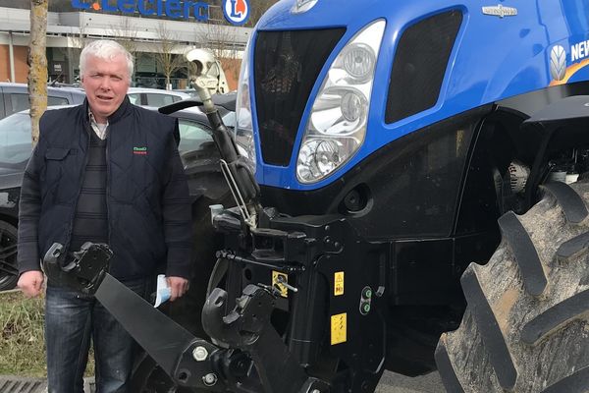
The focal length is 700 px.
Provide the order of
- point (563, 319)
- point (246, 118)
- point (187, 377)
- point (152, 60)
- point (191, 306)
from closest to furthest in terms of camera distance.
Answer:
point (563, 319) < point (187, 377) < point (246, 118) < point (191, 306) < point (152, 60)

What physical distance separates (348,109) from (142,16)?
36.8 m

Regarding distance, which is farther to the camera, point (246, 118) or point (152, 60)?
point (152, 60)

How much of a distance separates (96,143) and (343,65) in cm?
114

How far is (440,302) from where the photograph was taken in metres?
2.46

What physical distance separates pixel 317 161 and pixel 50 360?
4.96ft

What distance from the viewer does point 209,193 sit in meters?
3.16

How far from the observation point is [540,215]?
191cm

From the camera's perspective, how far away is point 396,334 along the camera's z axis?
2.54m

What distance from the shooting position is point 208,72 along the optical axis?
7.34 ft

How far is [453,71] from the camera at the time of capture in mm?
2195

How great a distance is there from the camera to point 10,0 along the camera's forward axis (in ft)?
113

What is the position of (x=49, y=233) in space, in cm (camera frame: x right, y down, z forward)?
(-97, 15, 277)

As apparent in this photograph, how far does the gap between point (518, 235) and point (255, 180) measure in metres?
0.91

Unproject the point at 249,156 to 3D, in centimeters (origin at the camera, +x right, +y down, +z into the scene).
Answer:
(-16, -14, 253)

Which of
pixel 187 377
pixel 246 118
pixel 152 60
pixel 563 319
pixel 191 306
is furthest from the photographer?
pixel 152 60

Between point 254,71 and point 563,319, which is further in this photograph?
point 254,71

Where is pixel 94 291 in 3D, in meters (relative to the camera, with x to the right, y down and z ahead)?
(-0.65, 0.31, 2.26)

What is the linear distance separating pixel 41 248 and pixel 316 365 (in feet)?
4.18

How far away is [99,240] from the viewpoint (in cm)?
278

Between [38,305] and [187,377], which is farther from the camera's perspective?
[38,305]

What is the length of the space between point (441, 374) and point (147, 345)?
95 cm

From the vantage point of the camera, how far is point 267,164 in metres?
2.41
